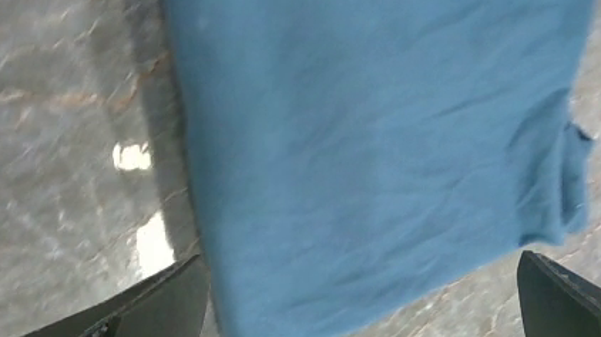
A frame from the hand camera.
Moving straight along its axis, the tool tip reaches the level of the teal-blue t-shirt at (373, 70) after 4.1 inches.
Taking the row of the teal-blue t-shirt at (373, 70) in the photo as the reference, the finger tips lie below it.
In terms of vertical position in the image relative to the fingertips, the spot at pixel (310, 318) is further down.
